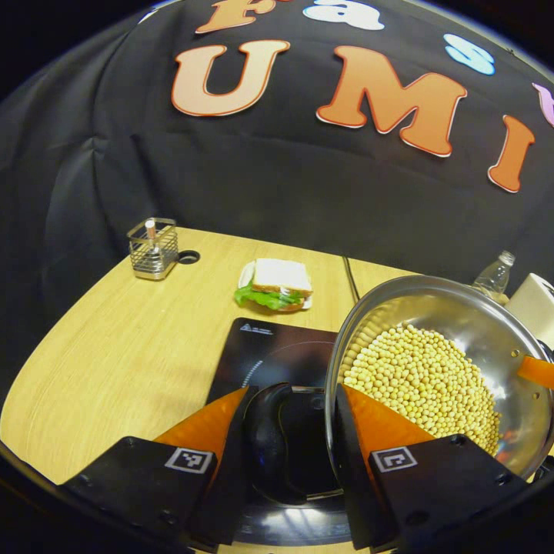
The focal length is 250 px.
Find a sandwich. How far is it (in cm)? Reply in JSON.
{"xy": [274, 283], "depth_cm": 45.1}
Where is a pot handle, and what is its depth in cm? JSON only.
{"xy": [267, 451], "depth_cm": 8.4}
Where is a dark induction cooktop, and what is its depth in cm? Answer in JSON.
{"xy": [274, 352], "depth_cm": 30.8}
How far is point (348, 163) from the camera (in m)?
0.535
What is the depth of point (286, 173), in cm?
57.2
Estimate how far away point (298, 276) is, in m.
0.492
